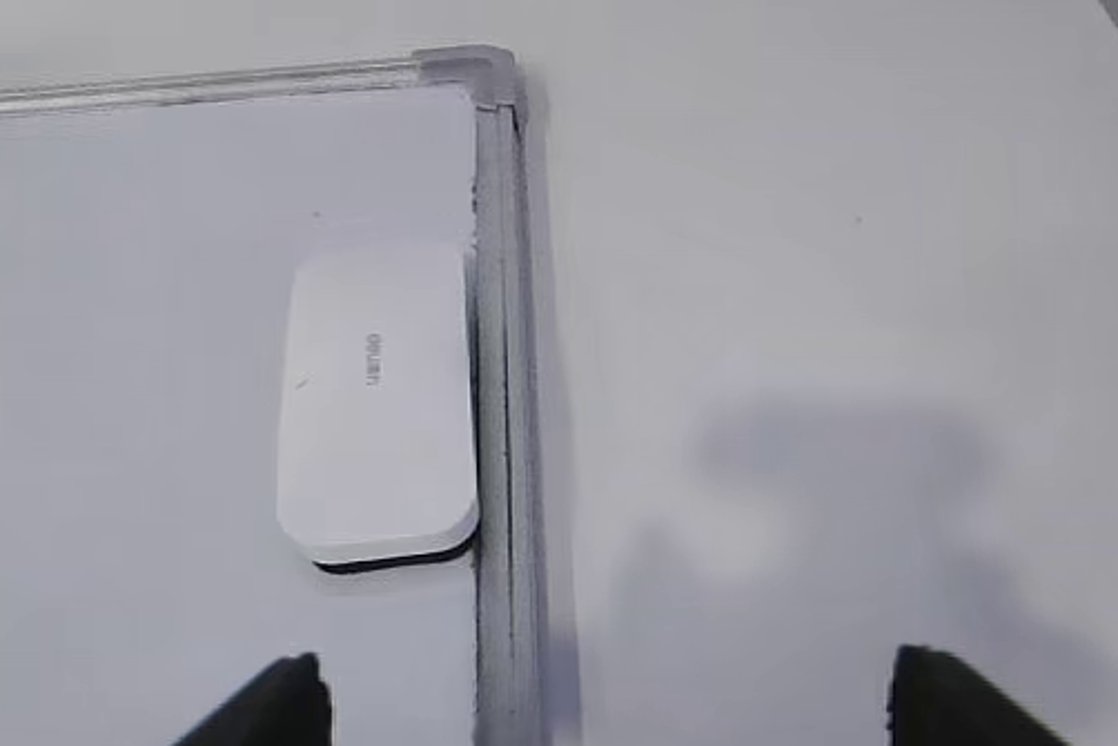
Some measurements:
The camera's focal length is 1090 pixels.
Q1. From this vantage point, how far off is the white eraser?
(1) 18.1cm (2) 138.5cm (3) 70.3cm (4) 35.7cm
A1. (4) 35.7cm

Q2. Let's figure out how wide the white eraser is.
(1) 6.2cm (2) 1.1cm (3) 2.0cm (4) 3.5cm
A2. (1) 6.2cm

